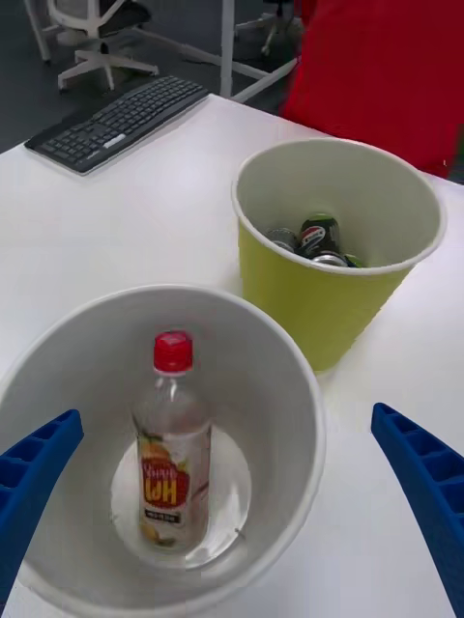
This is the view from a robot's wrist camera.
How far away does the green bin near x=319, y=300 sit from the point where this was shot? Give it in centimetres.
Somewhere near 35.2 centimetres.

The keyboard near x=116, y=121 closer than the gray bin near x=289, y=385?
no

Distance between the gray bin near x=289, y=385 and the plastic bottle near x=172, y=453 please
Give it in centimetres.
It's about 10.3 centimetres.

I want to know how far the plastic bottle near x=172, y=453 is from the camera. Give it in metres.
I'd say 0.287 metres.

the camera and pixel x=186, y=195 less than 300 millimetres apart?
no

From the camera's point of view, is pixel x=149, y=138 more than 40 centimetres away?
yes

